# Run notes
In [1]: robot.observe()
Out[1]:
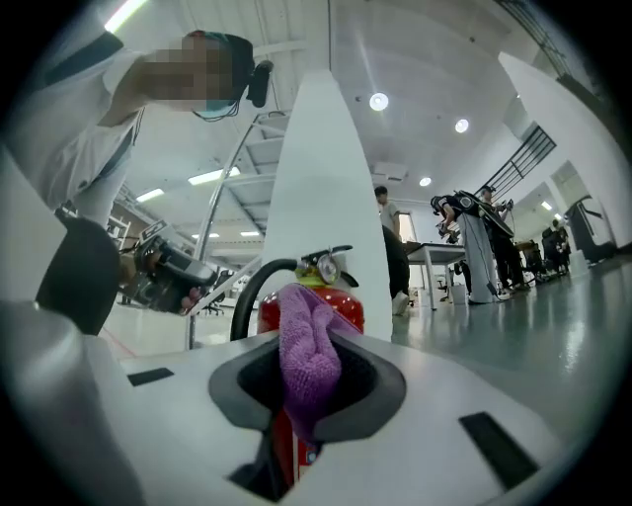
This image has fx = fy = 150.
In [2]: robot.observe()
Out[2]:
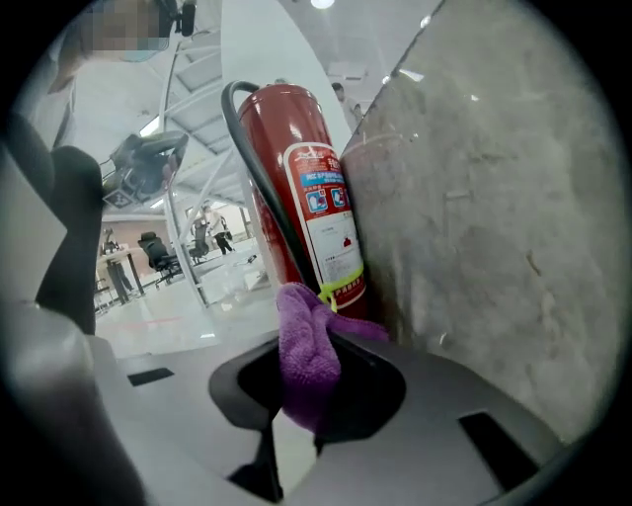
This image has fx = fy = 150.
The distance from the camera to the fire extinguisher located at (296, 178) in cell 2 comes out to 13.9 centimeters.
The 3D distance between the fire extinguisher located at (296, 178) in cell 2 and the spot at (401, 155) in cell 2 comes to 9.7 centimeters.
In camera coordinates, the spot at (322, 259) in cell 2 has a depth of 15.1 centimeters.
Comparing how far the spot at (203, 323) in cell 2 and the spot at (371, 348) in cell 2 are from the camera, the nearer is the spot at (371, 348) in cell 2.
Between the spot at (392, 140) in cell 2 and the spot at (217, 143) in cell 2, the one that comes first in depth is the spot at (392, 140) in cell 2.
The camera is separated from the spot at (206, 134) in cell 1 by 181.4 centimeters.
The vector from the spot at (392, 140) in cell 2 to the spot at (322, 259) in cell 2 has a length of 12.0 centimeters.
